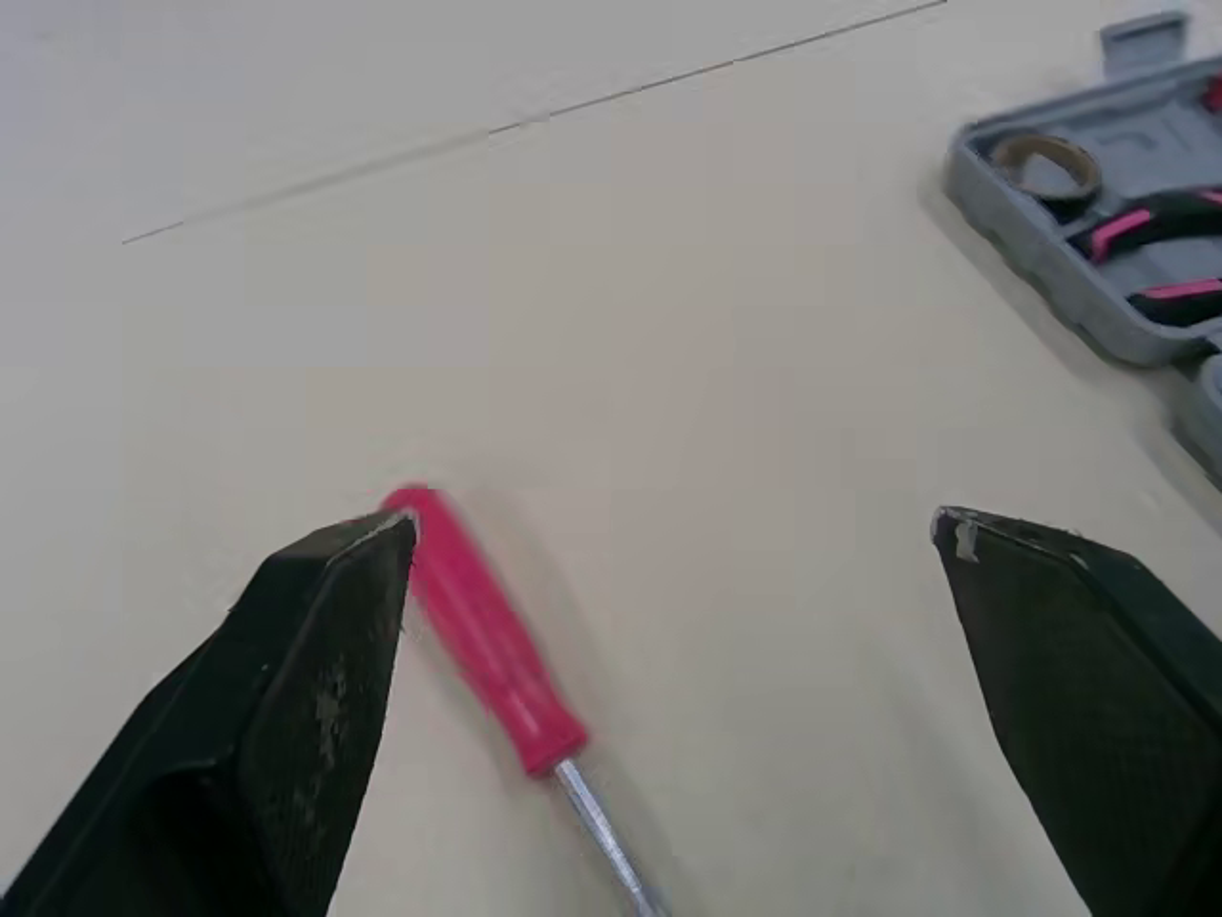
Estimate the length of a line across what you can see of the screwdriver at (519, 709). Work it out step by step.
True span ≈ 1.5 cm
Edge pixels: (500, 721), (554, 689)
Apparent span = √((554 - 500)² + (721 - 689)²) = 63 px
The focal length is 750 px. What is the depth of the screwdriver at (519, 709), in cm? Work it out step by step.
Depth = focal length × true span / apparent span = 750 × 1.5 / 63 = 17.9 cm
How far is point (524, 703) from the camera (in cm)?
18.3
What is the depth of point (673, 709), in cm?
19.4
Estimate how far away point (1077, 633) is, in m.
0.071
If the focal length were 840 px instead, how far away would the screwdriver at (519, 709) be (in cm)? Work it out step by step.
Depth = focal length × true span / apparent span = 840 × 1.5 / 63 = 20.0 cm
